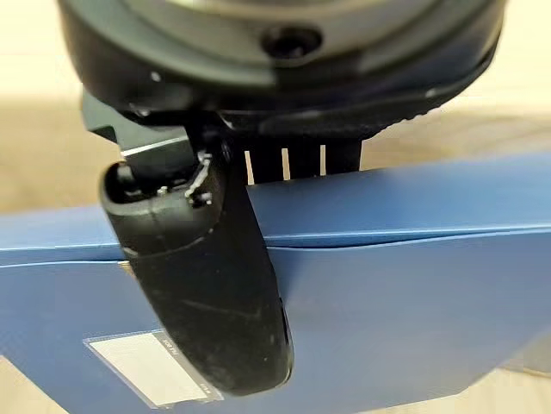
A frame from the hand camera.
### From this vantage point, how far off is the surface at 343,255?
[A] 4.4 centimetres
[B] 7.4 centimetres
[B] 7.4 centimetres

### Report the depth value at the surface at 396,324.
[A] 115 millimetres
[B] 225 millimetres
[A] 115 millimetres

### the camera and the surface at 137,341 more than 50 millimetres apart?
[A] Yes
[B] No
[A] Yes

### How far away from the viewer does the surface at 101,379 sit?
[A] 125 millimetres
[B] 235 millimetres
[A] 125 millimetres

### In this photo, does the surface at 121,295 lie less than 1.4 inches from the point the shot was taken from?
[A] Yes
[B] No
[B] No

